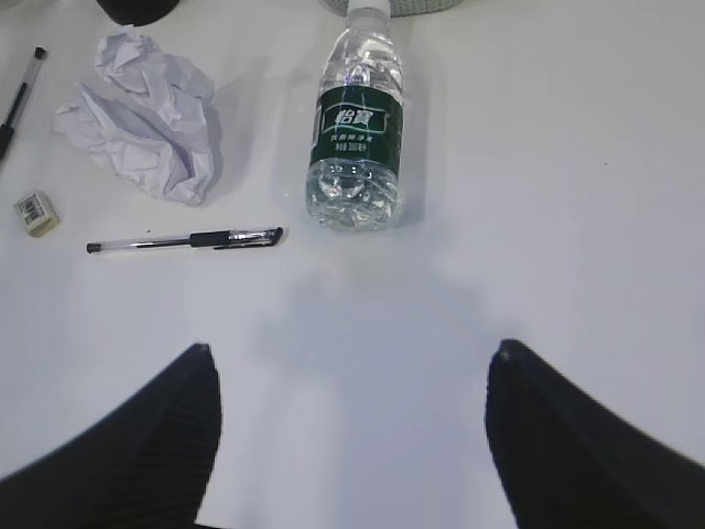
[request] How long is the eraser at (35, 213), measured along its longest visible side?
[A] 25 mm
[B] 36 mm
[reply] [B]
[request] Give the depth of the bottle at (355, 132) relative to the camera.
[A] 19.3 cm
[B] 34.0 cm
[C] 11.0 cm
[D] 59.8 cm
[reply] [B]
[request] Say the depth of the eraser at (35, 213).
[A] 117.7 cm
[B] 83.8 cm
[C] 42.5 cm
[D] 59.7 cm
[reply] [C]
